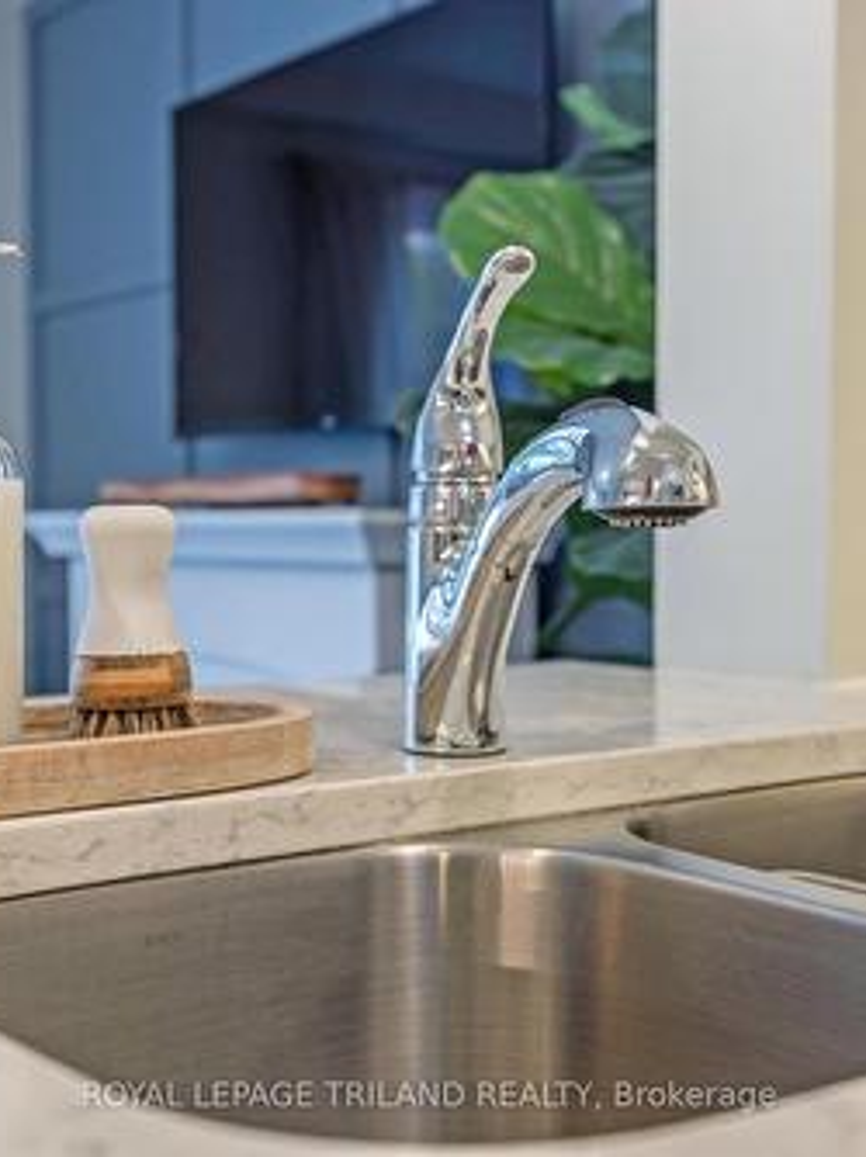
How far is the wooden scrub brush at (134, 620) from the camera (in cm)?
77.2
